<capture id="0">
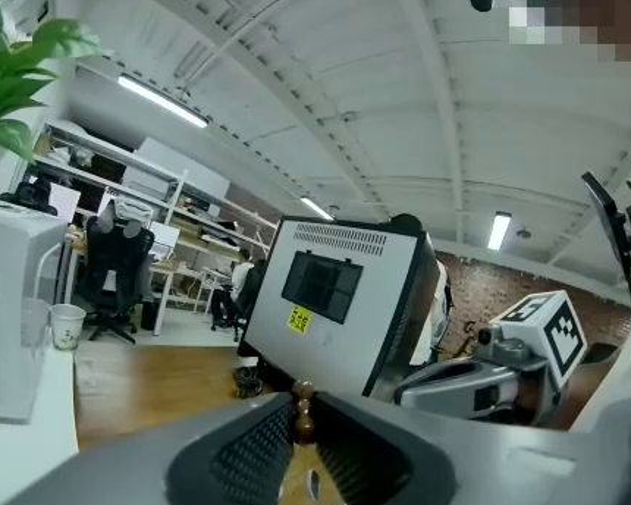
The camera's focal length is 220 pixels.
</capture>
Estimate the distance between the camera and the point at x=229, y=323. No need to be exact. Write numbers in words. two hundred seventy-nine centimetres
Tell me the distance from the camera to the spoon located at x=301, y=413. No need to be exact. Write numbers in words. nine centimetres
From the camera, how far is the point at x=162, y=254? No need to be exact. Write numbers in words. one hundred ninety-one centimetres
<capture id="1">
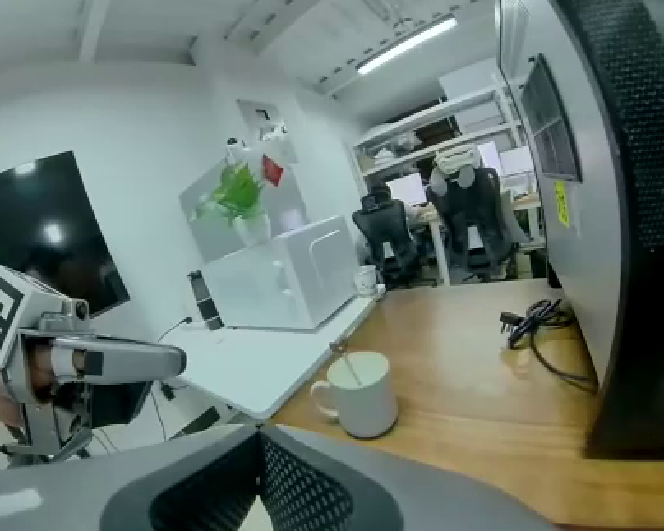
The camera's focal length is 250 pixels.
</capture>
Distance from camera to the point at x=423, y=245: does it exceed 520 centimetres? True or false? false
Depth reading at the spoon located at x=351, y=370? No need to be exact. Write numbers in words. thirty-two centimetres
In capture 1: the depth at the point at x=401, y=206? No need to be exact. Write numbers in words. two hundred thirty-five centimetres
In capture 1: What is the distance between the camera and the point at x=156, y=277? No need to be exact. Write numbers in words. one hundred seventeen centimetres
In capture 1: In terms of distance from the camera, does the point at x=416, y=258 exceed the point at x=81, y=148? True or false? true
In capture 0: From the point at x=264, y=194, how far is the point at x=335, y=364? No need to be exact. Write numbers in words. four hundred forty-seven centimetres
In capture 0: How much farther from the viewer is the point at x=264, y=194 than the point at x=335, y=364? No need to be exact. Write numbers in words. four hundred eight centimetres
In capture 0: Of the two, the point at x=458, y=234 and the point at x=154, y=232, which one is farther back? the point at x=458, y=234
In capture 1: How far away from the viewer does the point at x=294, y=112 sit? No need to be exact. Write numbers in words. two hundred thirty-nine centimetres
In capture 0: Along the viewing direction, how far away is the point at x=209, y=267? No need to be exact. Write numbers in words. three hundred thirty-three centimetres
